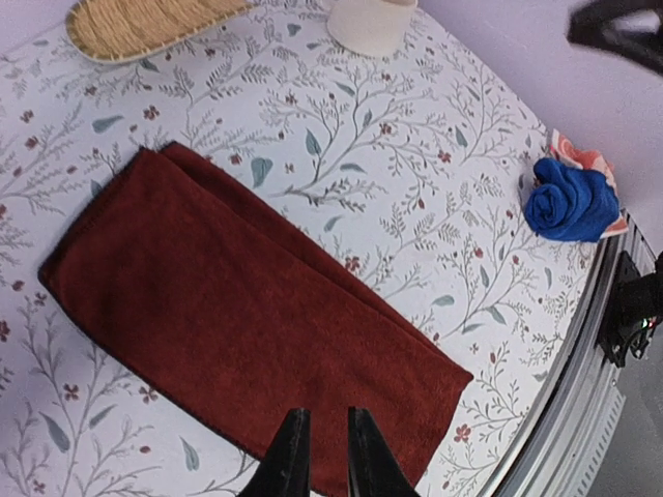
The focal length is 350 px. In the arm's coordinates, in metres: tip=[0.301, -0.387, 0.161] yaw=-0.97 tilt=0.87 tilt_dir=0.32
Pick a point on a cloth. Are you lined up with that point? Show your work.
Cloth: pixel (178, 271)
Going straight down, the gripper lands at: (261, 395)
Offset right in the image ≈ -0.065 m
Offset up in the image ≈ 0.083 m
Image right, in the arm's axes = (cos(yaw), sin(yaw)) = (cos(-0.97), sin(-0.97)) = (0.565, -0.825)
Image up, in the arm's axes = (-sin(yaw), cos(yaw)) = (0.825, 0.565)
Move = offset right × image right + offset up × image up = -0.065 × (0.565, -0.825) + 0.083 × (0.825, 0.565) = (0.032, 0.101) m
New position = tip + move = (0.301, -0.387) + (0.032, 0.101) = (0.333, -0.286) m
Distance to move = √(0.032² + 0.101²) = 0.106 m
Lined up (within 0.02 m)? 0.106 ≥ 0.02, so no
